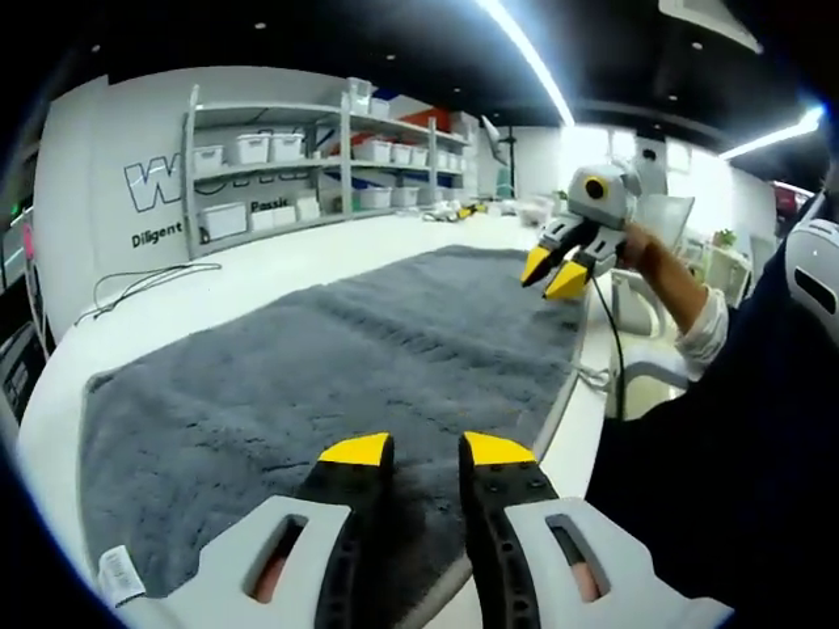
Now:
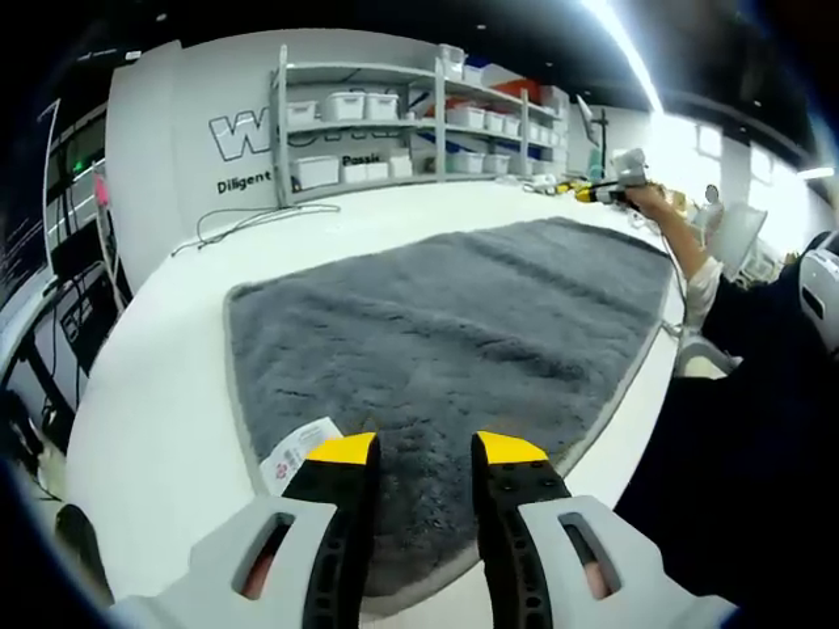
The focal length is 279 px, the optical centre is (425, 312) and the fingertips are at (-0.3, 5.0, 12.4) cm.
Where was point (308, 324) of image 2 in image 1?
[129, 427]
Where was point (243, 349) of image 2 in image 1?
[84, 454]
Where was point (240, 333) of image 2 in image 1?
[85, 434]
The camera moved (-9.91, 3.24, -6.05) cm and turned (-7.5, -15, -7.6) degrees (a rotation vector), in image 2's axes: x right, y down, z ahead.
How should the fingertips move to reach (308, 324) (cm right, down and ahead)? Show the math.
Match in image 1: (129, 427)
Lens distortion: too large to triangulate
Depth ~ 22.6 cm
Right of the camera ~ -10.1 cm
Down from the camera ~ 1.0 cm
From the fingertips = (right, down, depth) - fingertips = (-10.1, 1.0, 22.6) - (-0.3, 5.0, 12.4) = (-9.8, -4.0, 10.2) cm
If I closed now, would that point be between the fingertips? no
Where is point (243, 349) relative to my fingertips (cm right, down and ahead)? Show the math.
Match in image 1: (84, 454)
Lens distortion: too large to triangulate
Depth ~ 19.6 cm
Right of the camera ~ -15.2 cm
Down from the camera ~ 3.1 cm
From the fingertips = (right, down, depth) - fingertips = (-15.2, 3.1, 19.6) - (-0.3, 5.0, 12.4) = (-14.9, -1.9, 7.2) cm
If I closed now, would that point be between the fingertips? no
